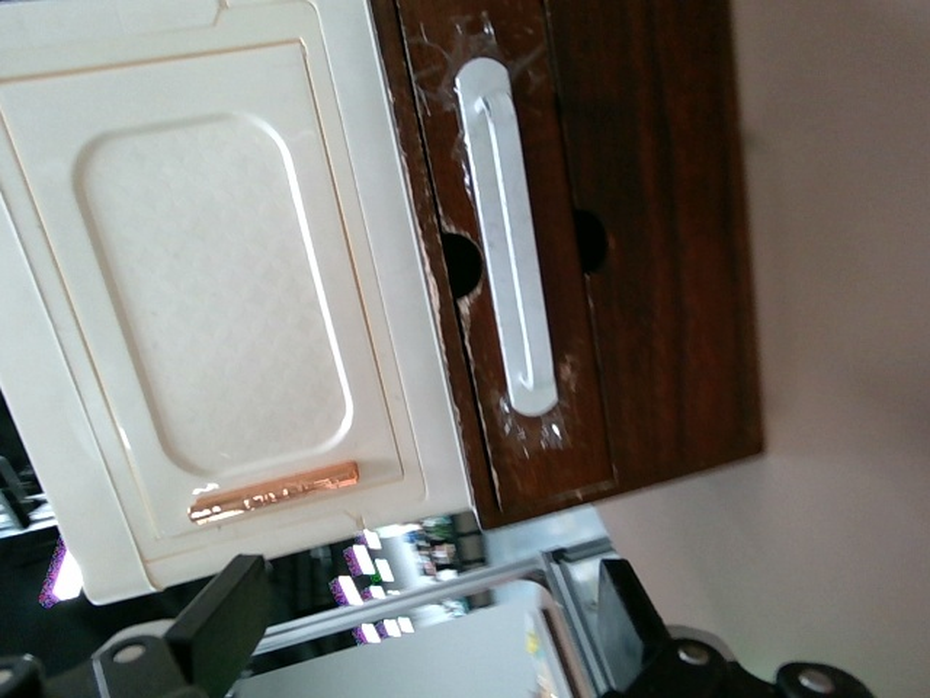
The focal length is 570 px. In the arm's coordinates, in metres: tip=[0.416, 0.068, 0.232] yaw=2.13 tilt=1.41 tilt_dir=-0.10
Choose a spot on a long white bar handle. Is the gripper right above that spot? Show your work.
Long white bar handle: pixel (506, 240)
Going straight down, the gripper lands: right of the image
Error right in the image ≈ -0.166 m
Error up in the image ≈ -0.081 m
Image right, in the arm's axes = (cos(yaw), sin(yaw)) = (cos(2.13), sin(2.13)) = (-0.531, 0.848)
Image up, in the arm's axes = (-sin(yaw), cos(yaw)) = (-0.848, -0.531)
Move = error right × image right + error up × image up = -0.166 × (-0.531, 0.848) + (-0.081) × (-0.848, -0.531) = (0.157, -0.098) m
Goal = tip + move = (0.416, 0.068) + (0.157, -0.098) = (0.573, -0.030) m
Distance to move = √(0.157² + (-0.098)²) = 0.185 m
Lined up (within 0.02 m)? 0.185 ≥ 0.02, so no
